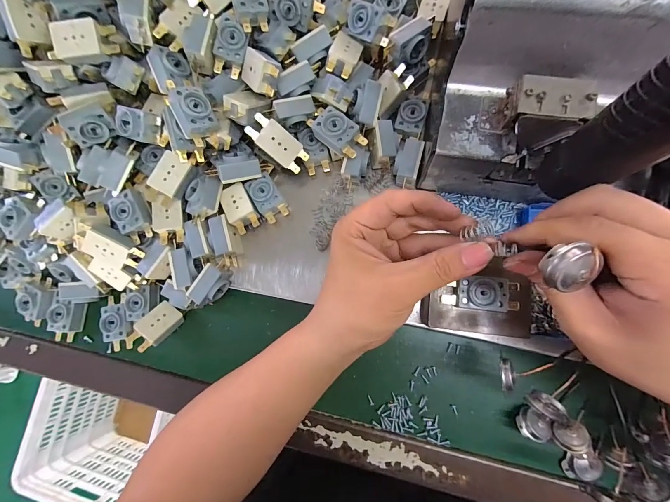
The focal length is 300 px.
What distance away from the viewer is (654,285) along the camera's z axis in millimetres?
131

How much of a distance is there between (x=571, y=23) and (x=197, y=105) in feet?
0.85

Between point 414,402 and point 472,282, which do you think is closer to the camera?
point 472,282

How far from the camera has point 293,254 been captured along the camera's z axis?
0.30 meters

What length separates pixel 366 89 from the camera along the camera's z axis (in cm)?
26.6

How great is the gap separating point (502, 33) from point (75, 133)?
33.8 centimetres

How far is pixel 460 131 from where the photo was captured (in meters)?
0.21

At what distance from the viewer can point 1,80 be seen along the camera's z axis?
0.27 meters

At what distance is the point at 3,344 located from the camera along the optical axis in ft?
1.15

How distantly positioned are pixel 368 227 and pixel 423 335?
0.15m

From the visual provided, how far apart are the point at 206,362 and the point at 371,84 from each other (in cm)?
32.5

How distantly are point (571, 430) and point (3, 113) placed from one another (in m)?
0.59

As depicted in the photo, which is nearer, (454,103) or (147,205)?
(454,103)

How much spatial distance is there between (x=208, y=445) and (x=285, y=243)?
17.9 centimetres

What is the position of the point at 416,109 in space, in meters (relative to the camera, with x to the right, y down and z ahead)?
(0.077, -0.134, 0.286)

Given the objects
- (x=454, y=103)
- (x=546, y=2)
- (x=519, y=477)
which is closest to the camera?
(x=546, y=2)

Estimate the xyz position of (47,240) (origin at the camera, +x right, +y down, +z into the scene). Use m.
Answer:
(-0.288, -0.010, 0.303)

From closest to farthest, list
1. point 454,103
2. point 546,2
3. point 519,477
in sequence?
point 546,2, point 454,103, point 519,477

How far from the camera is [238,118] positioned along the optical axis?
26.2 cm

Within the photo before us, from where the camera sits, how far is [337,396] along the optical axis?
29.8 cm

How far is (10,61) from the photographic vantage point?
0.857 ft

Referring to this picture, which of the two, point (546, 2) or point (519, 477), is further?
point (519, 477)

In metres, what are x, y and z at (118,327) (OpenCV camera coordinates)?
(-0.224, 0.080, 0.313)
